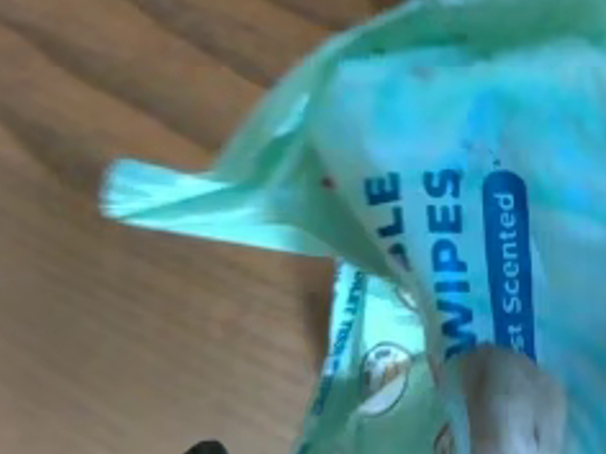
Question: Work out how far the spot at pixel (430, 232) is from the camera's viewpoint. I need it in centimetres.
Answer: 8.1 cm

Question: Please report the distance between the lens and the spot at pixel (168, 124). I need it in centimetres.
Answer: 14.7 cm

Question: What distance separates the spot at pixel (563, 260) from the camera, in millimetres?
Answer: 81 mm

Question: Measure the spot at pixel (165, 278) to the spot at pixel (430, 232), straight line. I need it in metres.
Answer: 0.081 m

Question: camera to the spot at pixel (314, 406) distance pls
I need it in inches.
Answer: 4.7 in

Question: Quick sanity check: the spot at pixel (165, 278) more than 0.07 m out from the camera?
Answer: yep

